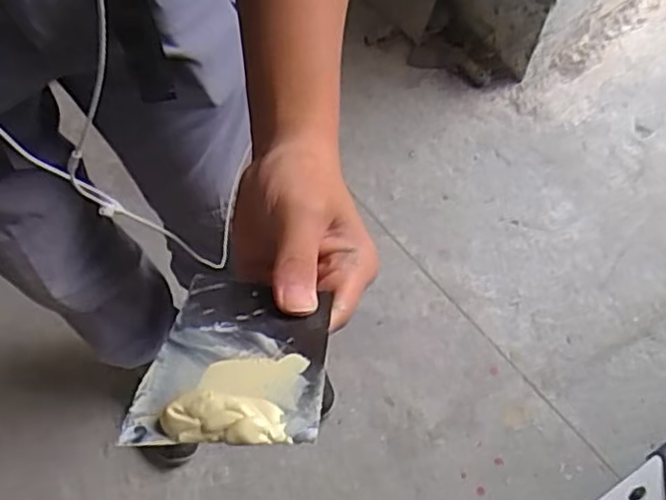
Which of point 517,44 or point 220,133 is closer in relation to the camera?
point 220,133

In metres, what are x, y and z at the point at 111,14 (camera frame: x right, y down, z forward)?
(-0.179, -0.189, 0.567)

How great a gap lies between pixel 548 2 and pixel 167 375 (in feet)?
4.075

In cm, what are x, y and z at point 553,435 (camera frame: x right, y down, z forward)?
(38.2, 32.3, 111.3)

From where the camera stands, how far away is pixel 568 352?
118.2 centimetres

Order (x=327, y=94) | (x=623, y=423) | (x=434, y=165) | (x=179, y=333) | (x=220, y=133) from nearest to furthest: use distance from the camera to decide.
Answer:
(x=179, y=333) → (x=327, y=94) → (x=220, y=133) → (x=623, y=423) → (x=434, y=165)

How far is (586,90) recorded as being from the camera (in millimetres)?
1462

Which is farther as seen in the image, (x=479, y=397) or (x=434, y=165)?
(x=434, y=165)

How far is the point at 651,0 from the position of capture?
1587 millimetres

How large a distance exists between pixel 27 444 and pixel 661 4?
1.628m

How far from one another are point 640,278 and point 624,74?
507 mm

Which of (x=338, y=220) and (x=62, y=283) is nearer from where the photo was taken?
(x=338, y=220)

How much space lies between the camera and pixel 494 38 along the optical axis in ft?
4.788

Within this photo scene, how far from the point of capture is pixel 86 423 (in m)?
1.111

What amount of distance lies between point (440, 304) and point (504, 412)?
0.232 m

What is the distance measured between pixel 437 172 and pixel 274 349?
1124mm

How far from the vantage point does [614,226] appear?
4.290ft

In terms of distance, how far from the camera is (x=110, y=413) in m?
1.117

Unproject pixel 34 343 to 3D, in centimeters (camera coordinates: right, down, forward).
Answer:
(-52.8, 16.7, 117.7)

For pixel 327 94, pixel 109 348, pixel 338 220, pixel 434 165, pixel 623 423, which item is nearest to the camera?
pixel 338 220

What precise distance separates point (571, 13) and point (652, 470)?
967 millimetres

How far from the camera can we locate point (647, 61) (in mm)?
1519

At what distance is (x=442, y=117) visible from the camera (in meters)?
1.432
